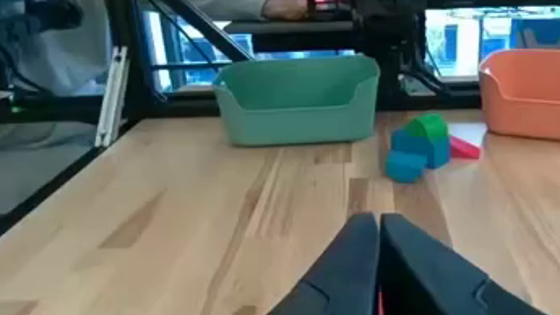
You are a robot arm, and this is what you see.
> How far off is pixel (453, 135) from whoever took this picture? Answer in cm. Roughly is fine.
Around 63 cm
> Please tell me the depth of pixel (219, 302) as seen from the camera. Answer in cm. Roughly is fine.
Around 38 cm
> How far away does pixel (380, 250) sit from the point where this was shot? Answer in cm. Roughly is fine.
Around 9 cm
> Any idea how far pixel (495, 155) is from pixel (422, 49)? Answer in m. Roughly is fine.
Around 0.26 m
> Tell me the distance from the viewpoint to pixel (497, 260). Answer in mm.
Around 390 mm
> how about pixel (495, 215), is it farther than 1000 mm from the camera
Nope
